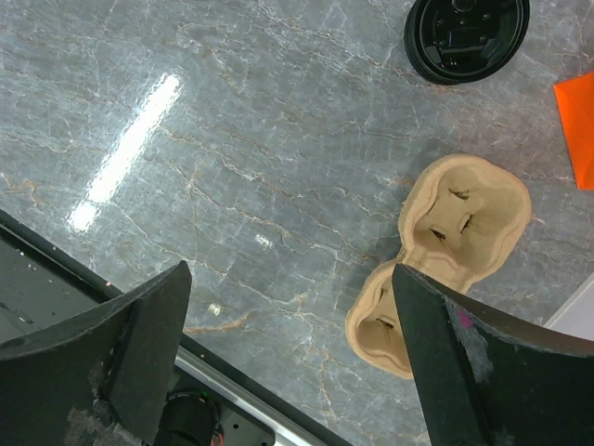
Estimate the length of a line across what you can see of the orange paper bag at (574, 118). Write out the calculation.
True size ≈ 9.3 cm
Edge pixels: (574, 79), (574, 172)
Apparent size = 172 - 79 = 93 px
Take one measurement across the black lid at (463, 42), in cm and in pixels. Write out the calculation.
True size ≈ 9.6 cm
Edge pixels: (405, 42), (521, 42)
Apparent size = 521 - 405 = 116 px
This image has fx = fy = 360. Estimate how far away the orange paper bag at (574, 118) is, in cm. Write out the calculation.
Depth = focal length * true size / apparent size = 360 * 9.3 / 93 = 36.0 cm
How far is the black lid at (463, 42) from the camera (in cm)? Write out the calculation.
Depth = focal length * true size / apparent size = 360 * 9.6 / 116 = 29.8 cm
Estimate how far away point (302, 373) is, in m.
0.41
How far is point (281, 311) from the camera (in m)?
0.40
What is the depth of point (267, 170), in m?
0.37
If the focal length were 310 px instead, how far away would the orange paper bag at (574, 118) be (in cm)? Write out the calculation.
Depth = focal length * true size / apparent size = 310 * 9.3 / 93 = 31.0 cm
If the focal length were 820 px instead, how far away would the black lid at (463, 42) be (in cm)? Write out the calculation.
Depth = focal length * true size / apparent size = 820 * 9.6 / 116 = 67.9 cm
